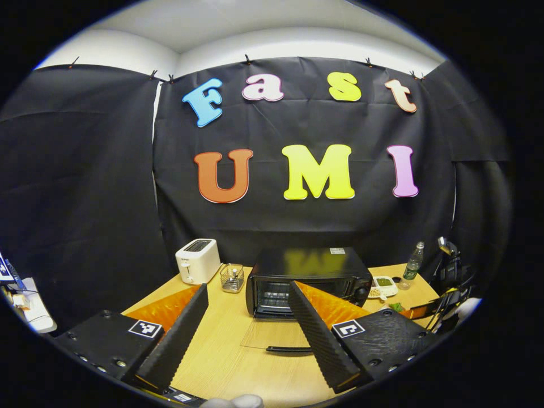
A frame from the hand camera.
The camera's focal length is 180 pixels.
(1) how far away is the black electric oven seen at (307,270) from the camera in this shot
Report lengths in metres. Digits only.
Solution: 0.462
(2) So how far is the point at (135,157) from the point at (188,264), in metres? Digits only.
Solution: 0.667
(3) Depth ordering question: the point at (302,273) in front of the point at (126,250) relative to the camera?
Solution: Yep.
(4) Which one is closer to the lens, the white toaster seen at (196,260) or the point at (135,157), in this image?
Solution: white toaster seen at (196,260)
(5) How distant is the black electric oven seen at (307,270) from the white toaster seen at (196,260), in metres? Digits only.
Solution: 0.410
